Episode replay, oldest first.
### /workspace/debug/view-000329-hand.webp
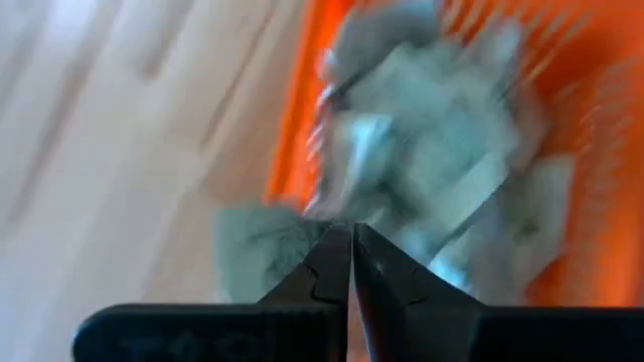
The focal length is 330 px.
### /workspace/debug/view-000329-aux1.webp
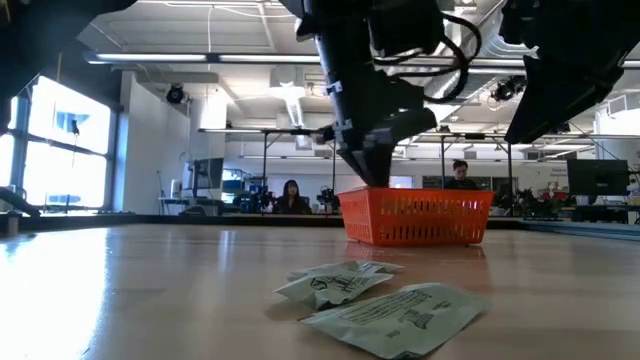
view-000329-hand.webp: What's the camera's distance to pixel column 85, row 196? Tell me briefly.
About 19.3 centimeters.
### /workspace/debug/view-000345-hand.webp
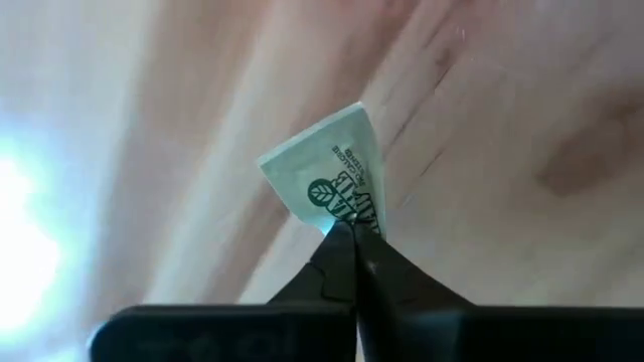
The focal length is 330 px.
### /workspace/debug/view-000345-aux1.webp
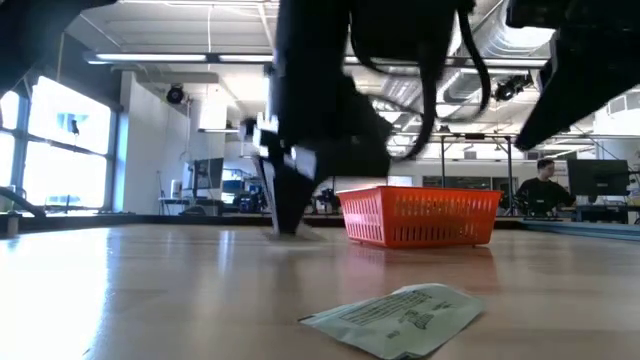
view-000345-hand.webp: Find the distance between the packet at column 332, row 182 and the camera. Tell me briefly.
Depth: 10.8 centimeters.
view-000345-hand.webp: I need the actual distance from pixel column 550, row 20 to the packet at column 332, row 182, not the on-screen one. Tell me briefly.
Close to 7.4 centimeters.
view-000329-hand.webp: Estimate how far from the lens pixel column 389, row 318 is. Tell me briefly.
Estimated at 6.6 centimeters.
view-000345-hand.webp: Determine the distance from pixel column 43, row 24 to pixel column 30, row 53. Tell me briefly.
Around 1.8 centimeters.
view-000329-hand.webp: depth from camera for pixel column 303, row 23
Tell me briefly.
17.8 centimeters.
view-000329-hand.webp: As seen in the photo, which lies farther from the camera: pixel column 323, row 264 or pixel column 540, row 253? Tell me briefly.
The more distant is pixel column 540, row 253.
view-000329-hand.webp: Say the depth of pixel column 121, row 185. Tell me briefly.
18.9 centimeters.
